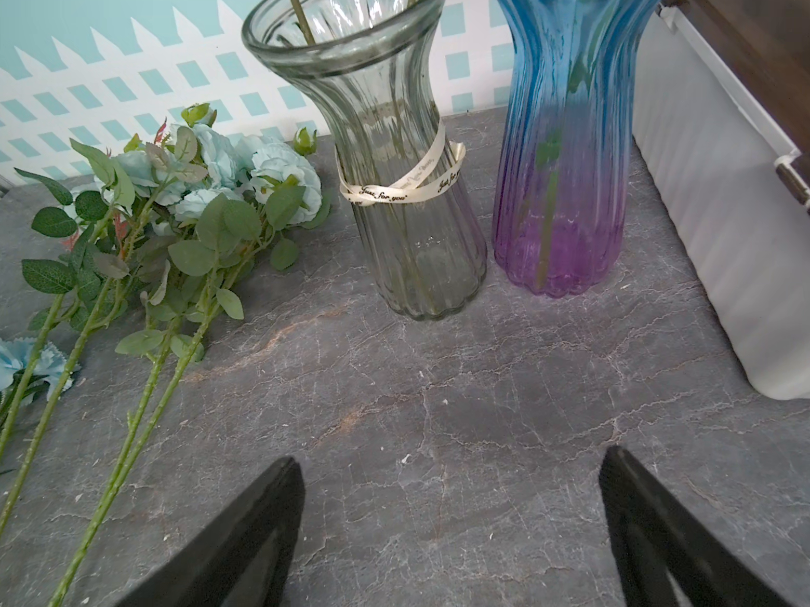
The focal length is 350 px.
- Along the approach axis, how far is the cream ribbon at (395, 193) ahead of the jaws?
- Something like 146mm.
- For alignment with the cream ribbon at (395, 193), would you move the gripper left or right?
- Left, that's it.
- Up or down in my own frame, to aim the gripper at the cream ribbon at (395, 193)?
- Shift up.
